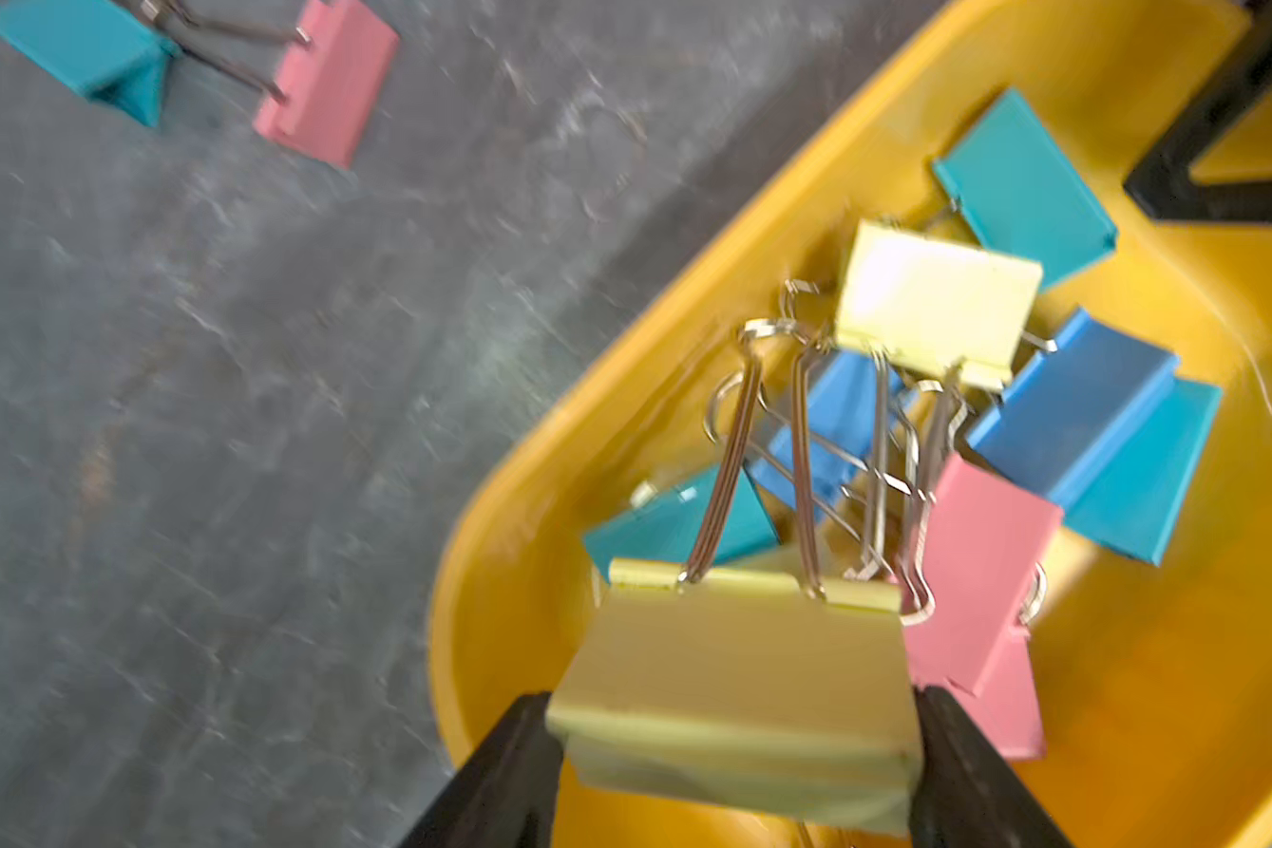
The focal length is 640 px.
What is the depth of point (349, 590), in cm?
21.3
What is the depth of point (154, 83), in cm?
23.1
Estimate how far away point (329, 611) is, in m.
0.213
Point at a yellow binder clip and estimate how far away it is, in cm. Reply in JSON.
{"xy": [734, 685], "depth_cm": 9.1}
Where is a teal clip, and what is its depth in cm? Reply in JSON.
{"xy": [57, 20], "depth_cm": 22.4}
